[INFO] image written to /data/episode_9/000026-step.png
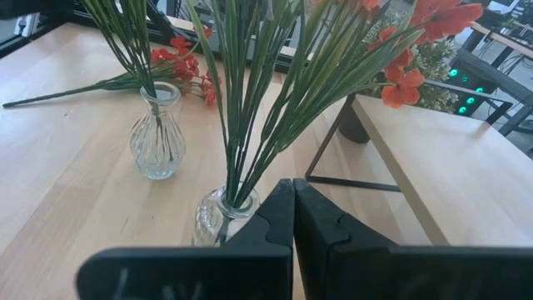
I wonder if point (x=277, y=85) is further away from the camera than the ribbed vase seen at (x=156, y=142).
Yes.
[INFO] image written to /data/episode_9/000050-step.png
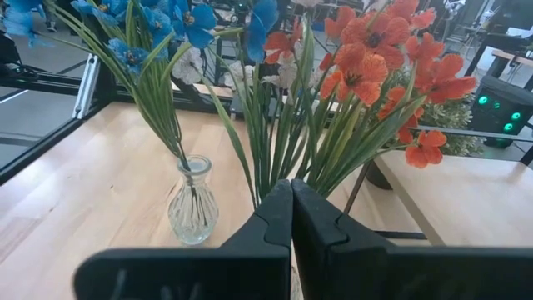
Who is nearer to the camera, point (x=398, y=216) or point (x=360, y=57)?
Point (x=360, y=57).
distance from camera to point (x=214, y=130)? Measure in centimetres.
59.1 centimeters.
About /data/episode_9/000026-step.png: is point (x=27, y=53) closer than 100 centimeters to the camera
Yes.
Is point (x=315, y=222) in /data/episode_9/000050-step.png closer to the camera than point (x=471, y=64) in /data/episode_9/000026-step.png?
Yes.
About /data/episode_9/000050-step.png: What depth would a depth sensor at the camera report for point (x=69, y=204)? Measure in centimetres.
36.6 centimeters.
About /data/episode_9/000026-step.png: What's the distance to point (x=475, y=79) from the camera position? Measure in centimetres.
286.5 centimeters.
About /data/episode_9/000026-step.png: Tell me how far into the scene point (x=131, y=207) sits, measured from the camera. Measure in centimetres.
29.1 centimeters.
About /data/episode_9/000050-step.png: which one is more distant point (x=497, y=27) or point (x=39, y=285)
Point (x=497, y=27).
